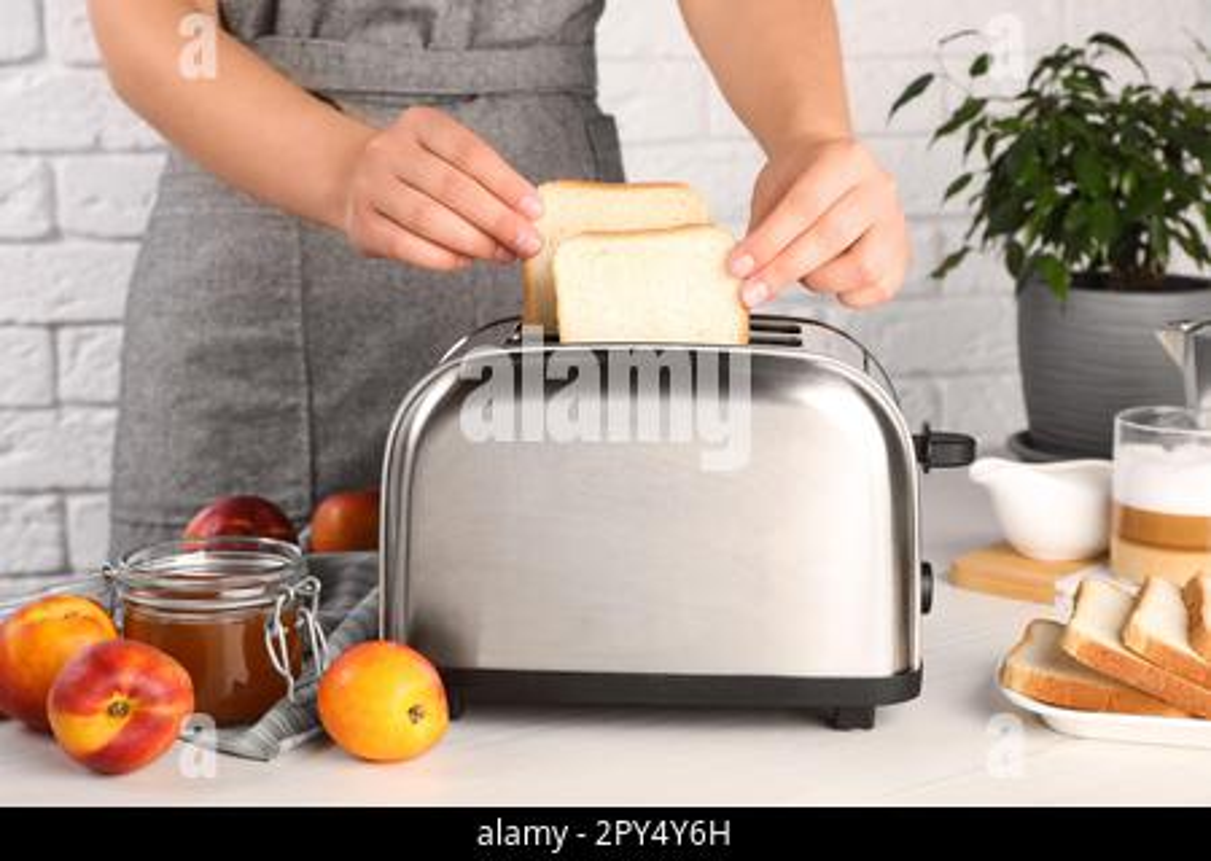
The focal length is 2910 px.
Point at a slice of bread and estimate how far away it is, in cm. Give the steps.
Location: (598, 216)
Opposite edges: (523, 273), (682, 184)
Size in the image = √((682 − 523)² + (273 − 184)²) = 182 px
Physical size ≈ 9.5 cm
Depth = focal length × physical size / size in the image = 2910 × 9.5 / 182 = 151.9 cm
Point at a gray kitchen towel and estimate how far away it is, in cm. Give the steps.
Location: (340, 630)
Opposite edges: (243, 757), (375, 555)
Size in the image = √((375 − 243)² + (757 − 555)²) = 241 px
Physical size ≈ 12.9 cm
Depth = focal length × physical size / size in the image = 2910 × 12.9 / 241 = 155.8 cm
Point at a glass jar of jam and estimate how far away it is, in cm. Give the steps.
Location: (224, 617)
Opposite edges: (122, 560), (321, 671)
Size in the image = √((321 − 122)² + (671 − 560)²) = 228 px
Physical size ≈ 11.2 cm
Depth = focal length × physical size / size in the image = 2910 × 11.2 / 228 = 142.9 cm
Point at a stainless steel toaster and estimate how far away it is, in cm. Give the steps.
Location: (660, 520)
Opposite edges: (386, 509), (919, 536)
Size in the image = √((919 − 386)² + (536 − 509)²) = 534 px
Physical size ≈ 25.8 cm
Depth = focal length × physical size / size in the image = 2910 × 25.8 / 534 = 140.6 cm
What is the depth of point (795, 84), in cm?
176.4
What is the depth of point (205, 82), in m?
1.69
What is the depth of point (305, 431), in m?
1.96
